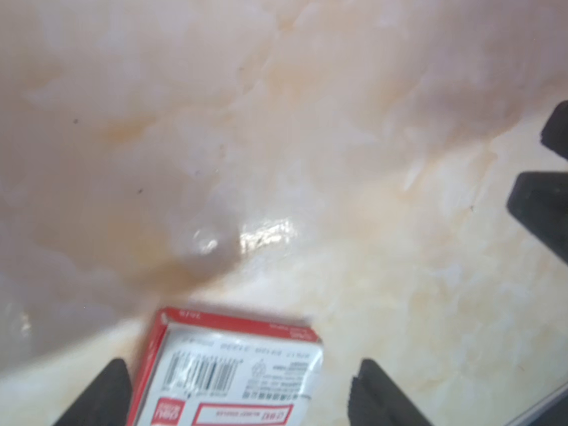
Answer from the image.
Prompt: Camera distance of the surface at 231,87? Answer in cm. No need to be exact.
Response: Around 11 cm.

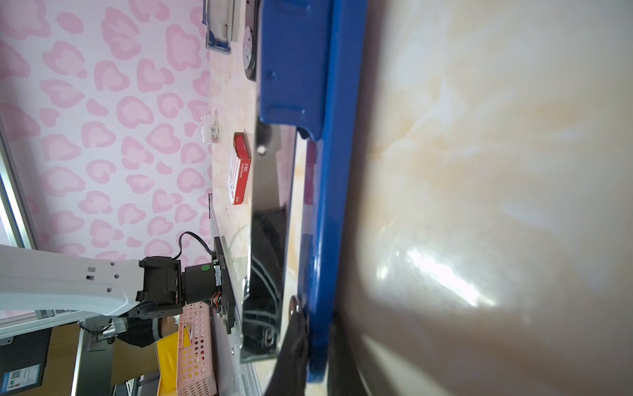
Prompt: Camera distance of the surface at 563,149? Answer in cm. No need to be exact.
Response: Around 4 cm.

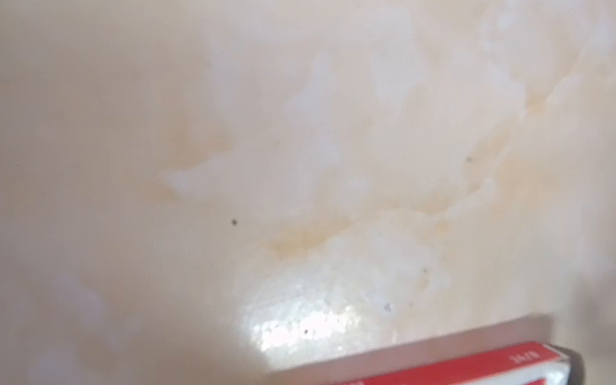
Prompt: Camera distance of the surface at 541,349? Answer in cm. No need to be exact.
Response: Around 11 cm.

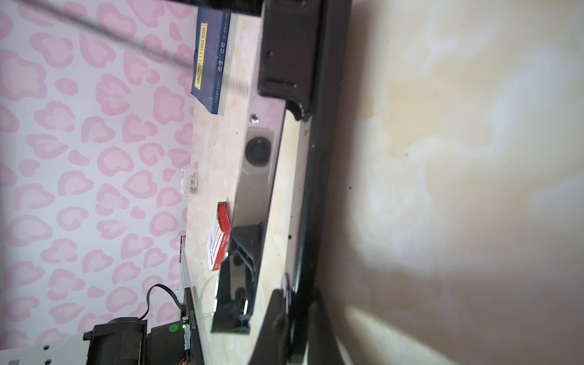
Prompt: Camera distance of the surface at 329,40? Answer in cm. No need to be exact.
Response: Around 8 cm.

